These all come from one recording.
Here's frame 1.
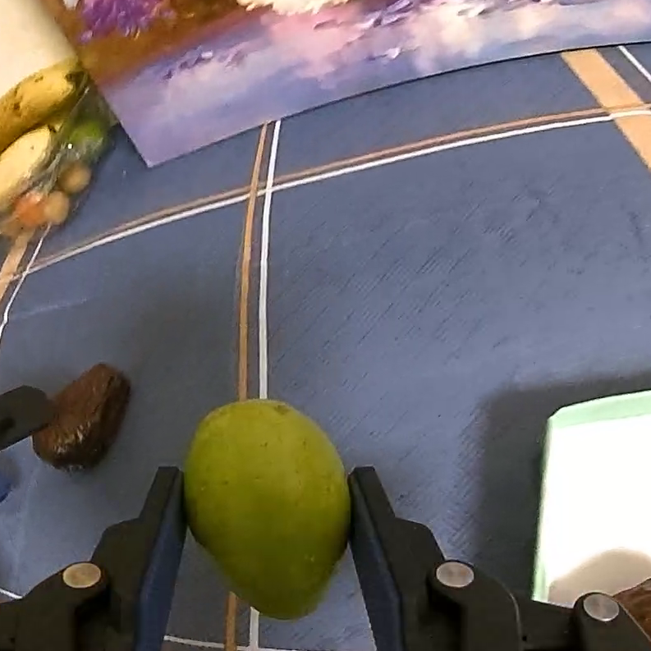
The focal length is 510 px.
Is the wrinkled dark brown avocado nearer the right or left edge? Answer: left
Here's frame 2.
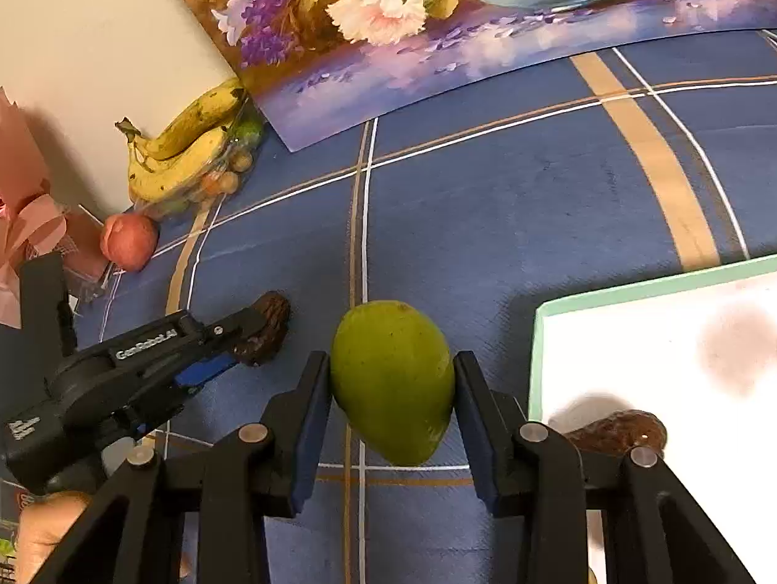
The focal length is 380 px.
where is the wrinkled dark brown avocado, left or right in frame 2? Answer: right
